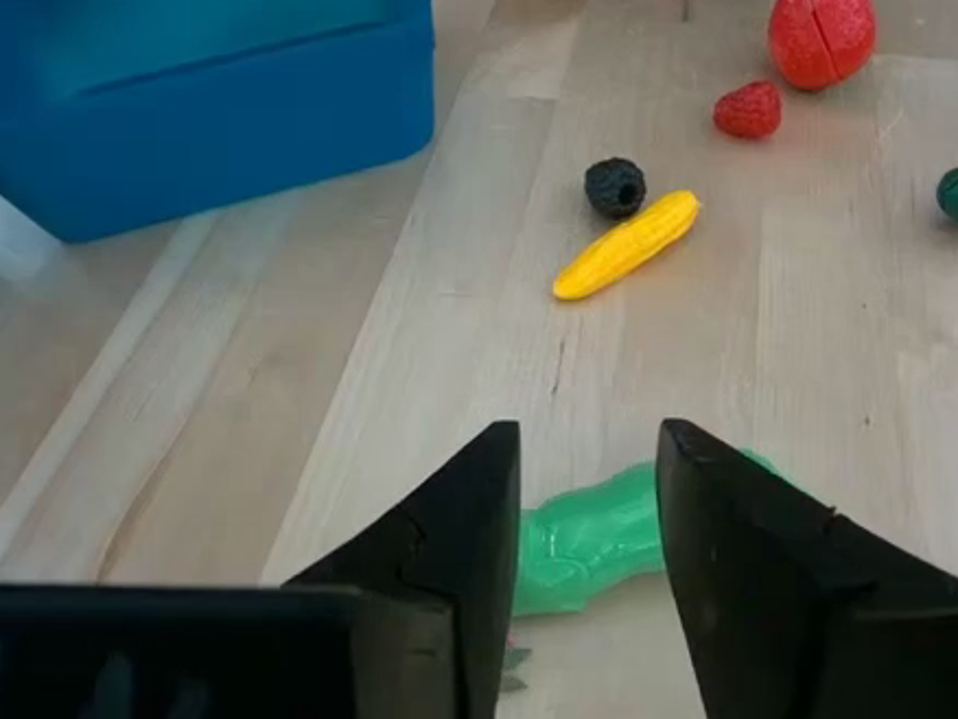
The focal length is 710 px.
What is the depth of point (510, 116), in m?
0.318
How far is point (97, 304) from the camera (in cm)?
27.1
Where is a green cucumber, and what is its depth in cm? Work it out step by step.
Pixel: (600, 545)
Opposite edges: (564, 493), (603, 590)
Span in the image = √((603 − 564)² + (590 − 493)²) = 105 px
Physical span ≈ 2.7 cm
Distance = focal length × physical span ÷ span in the image = 710 × 2.7 ÷ 105 = 18.3 cm
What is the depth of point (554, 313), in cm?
25.7
